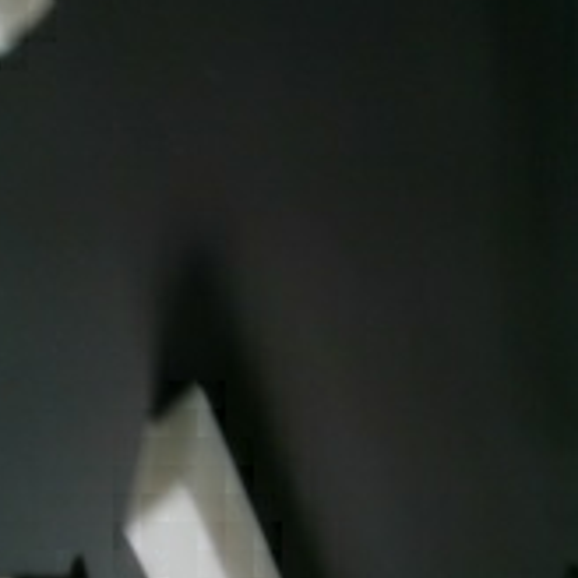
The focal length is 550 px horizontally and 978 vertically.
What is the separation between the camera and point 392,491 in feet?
0.635

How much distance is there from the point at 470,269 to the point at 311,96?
0.058 meters

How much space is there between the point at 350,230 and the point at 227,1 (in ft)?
0.171

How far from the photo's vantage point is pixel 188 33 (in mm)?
157

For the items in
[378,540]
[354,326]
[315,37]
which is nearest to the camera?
[315,37]

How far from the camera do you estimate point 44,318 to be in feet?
0.588

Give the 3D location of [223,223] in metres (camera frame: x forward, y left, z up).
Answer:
(0.170, 0.020, 0.011)

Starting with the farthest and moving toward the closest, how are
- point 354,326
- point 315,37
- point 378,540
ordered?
point 378,540 > point 354,326 > point 315,37

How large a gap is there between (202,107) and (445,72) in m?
0.070

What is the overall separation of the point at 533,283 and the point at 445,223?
3.1cm

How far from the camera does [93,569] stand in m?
0.204

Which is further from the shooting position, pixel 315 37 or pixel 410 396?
pixel 410 396

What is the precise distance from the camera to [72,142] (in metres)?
0.165

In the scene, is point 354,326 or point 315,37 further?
point 354,326

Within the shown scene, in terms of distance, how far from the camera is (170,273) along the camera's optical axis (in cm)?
17.5

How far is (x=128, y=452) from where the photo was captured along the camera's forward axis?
7.53 inches

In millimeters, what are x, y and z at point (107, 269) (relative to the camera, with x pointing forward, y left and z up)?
(175, 57, 3)

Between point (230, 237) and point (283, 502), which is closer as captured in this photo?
point (230, 237)

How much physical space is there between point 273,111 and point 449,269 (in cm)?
6.1

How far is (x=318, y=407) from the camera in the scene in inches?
7.31

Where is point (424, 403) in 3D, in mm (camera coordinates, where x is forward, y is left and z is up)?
(185, -45, -21)

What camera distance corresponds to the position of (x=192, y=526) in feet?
0.524

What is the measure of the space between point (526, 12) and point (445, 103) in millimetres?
25
